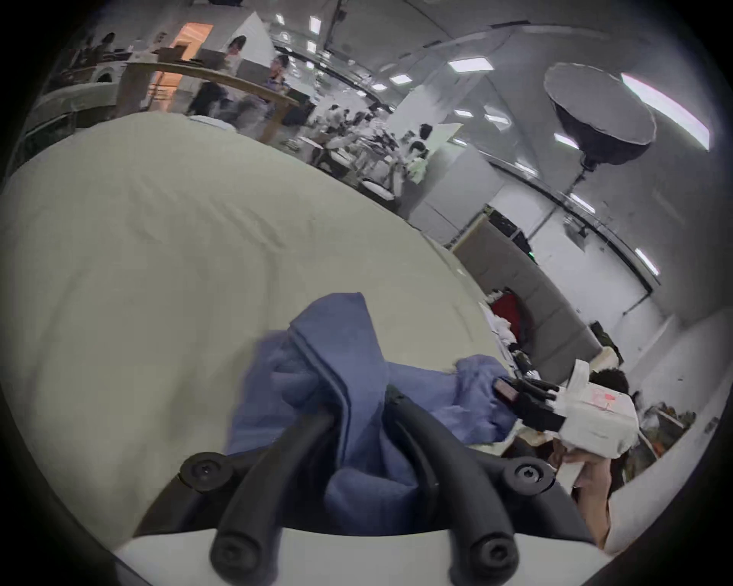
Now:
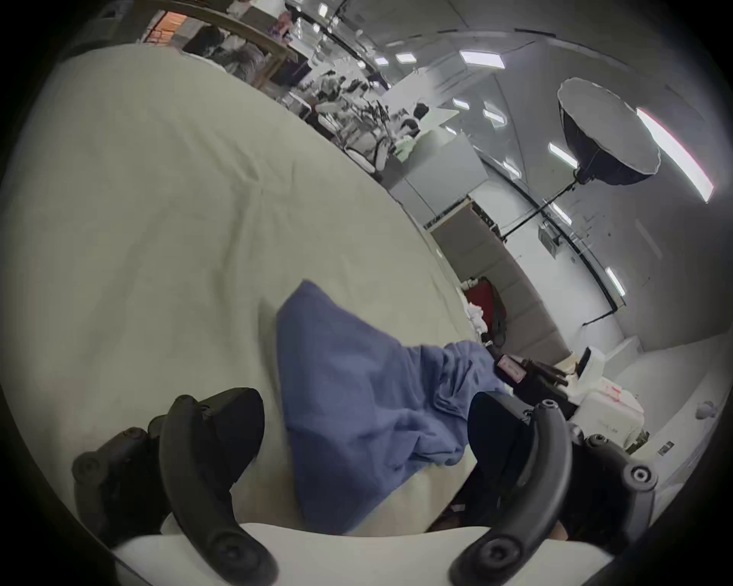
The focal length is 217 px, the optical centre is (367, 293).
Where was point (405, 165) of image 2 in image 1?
[421, 186]
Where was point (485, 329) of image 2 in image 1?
[512, 339]
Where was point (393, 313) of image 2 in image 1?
[402, 338]
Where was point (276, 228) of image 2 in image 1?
[300, 285]
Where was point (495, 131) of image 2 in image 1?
[502, 134]
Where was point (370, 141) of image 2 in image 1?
[384, 169]
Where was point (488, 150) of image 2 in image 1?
[499, 154]
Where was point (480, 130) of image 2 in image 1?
[488, 136]
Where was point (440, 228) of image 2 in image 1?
[463, 244]
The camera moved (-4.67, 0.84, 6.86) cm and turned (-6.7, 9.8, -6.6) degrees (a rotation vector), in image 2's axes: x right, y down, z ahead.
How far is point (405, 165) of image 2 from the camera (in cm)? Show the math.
Match in image 1: (421, 186)
Lens distortion: too large to triangulate
Depth ≈ 309.4 cm
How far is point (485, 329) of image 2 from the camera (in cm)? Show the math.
Match in image 1: (512, 339)
Lens distortion: too large to triangulate
Depth ≈ 87.6 cm
